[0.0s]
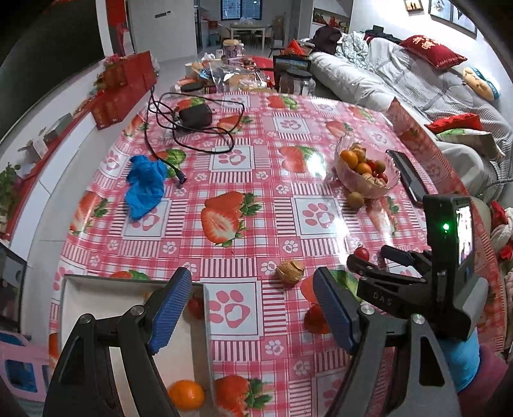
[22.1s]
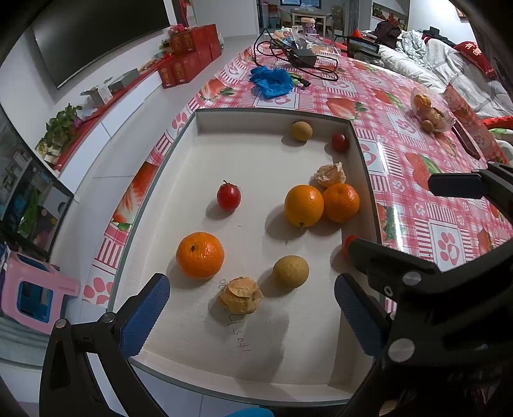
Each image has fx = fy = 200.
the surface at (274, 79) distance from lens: 12.5 inches
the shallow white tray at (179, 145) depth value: 8.4 inches
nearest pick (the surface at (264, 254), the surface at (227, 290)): The surface at (227, 290)
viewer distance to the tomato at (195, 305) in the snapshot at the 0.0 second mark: 7.2 inches
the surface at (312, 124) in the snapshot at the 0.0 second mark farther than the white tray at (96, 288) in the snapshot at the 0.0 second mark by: 8.7 inches
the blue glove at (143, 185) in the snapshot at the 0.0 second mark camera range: 11.1 inches
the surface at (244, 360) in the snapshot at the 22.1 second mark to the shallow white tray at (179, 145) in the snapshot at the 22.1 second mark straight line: 9.1 inches
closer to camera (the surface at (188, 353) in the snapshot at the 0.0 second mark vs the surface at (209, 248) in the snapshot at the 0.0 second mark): The surface at (188, 353) in the snapshot at the 0.0 second mark
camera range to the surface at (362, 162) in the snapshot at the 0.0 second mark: 11.4 inches
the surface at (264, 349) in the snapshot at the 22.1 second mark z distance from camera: 5.0 inches
